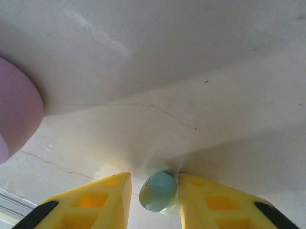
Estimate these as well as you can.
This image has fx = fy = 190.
[request] whats closer to the camera the teal earbud at (158, 191) or the white counter at (191, 71)
[reply] the white counter
[request] Could a parallel gripper set to 0.8 centimetres close around the teal earbud at (158, 191)? Return a boolean.
[reply] false
[request] What's the straight distance from the teal earbud at (158, 191) over to the white counter at (191, 71)? Give it in centimetres.
[reply] 5.4 centimetres
